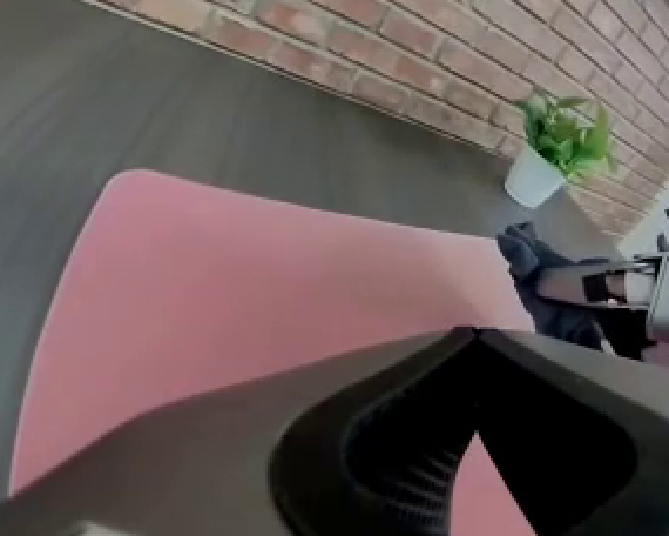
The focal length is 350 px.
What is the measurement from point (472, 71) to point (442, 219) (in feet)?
1.109

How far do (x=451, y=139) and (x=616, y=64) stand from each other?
1.468 feet

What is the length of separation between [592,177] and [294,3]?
874 millimetres

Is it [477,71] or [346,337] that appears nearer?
[346,337]

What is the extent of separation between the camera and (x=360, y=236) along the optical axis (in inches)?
13.75

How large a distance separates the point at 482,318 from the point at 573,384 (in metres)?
0.277

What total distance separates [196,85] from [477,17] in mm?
458

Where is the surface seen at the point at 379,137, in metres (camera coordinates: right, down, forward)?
(0.060, -0.195, 0.515)

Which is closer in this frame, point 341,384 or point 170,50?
point 341,384

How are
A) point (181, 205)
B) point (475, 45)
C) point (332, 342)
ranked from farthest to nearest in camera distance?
point (475, 45)
point (181, 205)
point (332, 342)

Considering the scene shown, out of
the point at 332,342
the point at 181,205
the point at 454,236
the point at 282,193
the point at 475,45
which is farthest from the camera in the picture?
the point at 475,45

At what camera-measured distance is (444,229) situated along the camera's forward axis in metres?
0.411

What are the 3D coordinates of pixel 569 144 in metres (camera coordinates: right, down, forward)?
(0.382, -0.193, 0.471)

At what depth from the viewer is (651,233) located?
3.099 feet

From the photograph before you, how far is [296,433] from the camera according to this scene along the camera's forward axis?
0.217ft

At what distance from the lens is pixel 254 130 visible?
0.404m

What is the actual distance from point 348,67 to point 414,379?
1.880ft

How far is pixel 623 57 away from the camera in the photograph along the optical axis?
506 millimetres

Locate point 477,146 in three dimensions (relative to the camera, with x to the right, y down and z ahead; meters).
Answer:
(0.292, -0.250, 0.671)

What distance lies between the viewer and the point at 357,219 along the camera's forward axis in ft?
1.200

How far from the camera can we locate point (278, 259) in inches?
11.64

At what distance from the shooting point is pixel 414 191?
449 mm

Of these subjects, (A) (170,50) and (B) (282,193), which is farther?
(A) (170,50)
